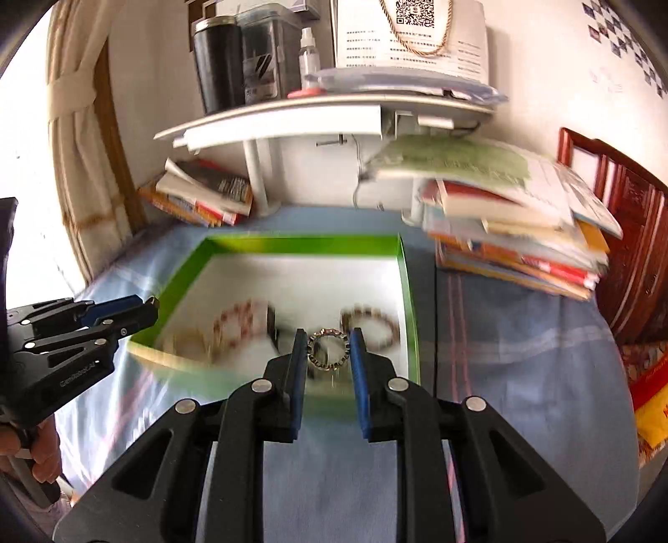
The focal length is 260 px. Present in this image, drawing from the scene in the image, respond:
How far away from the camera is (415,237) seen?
17.83 inches

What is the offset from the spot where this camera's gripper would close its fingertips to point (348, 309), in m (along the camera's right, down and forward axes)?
(0.022, 0.011, 0.194)

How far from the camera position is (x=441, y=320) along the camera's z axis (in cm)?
29.3

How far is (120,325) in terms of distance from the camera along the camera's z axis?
13.4 centimetres

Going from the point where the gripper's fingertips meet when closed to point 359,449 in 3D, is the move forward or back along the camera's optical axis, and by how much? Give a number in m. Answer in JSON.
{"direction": "forward", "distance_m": 0.058}

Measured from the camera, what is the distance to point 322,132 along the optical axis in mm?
232

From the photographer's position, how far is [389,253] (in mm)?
329

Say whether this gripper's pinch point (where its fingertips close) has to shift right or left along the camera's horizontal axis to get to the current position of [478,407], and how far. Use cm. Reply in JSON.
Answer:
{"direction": "right", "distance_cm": 4.4}

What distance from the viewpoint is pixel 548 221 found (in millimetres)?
233

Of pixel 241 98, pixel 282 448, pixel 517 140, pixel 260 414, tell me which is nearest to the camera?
pixel 260 414

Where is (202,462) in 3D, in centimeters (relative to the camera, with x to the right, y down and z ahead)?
(-3.7, 5.5, 5.2)

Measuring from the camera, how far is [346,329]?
294mm

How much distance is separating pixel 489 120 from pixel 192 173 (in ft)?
1.89

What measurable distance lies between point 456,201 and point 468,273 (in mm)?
123

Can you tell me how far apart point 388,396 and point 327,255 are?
0.28 metres

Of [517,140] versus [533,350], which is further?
[517,140]

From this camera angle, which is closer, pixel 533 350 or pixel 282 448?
pixel 282 448

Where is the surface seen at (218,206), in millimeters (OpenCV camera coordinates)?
(-239, -138, 501)

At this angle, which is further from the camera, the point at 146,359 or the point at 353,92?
the point at 353,92

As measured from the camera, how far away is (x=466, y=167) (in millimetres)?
248

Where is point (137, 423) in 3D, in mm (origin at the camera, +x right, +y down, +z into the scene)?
(-223, 175, 193)

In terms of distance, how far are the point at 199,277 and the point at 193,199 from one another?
0.25m

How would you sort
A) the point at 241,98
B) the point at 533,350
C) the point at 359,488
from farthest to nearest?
the point at 241,98, the point at 533,350, the point at 359,488

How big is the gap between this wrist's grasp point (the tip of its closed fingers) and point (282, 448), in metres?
0.15

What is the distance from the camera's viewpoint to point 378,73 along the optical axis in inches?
8.70

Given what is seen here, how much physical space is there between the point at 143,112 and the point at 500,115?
2.806ft

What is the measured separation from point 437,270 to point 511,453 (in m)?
0.34
